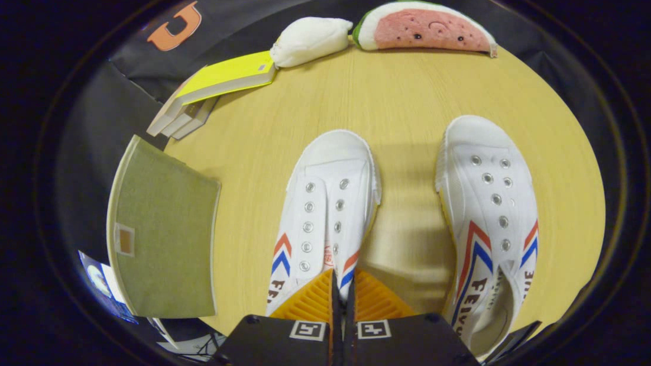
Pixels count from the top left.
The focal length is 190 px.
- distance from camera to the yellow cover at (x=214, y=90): 326 mm.
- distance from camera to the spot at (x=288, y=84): 326 mm.
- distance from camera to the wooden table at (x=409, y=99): 200 mm.
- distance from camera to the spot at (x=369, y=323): 59 mm.
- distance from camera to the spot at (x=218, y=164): 306 mm.
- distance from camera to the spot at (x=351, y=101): 234 mm.
